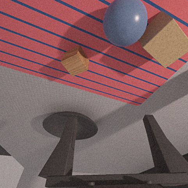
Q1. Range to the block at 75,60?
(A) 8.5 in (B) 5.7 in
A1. A

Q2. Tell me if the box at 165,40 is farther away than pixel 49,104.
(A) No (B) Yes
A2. A

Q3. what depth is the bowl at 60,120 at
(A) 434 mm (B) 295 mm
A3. A

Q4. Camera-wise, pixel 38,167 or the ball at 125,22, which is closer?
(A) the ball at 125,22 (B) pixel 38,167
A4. A

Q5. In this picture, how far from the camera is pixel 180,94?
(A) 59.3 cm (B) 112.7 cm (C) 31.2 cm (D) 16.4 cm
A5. C

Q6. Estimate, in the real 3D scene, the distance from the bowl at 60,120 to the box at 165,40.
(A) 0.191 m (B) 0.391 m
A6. B

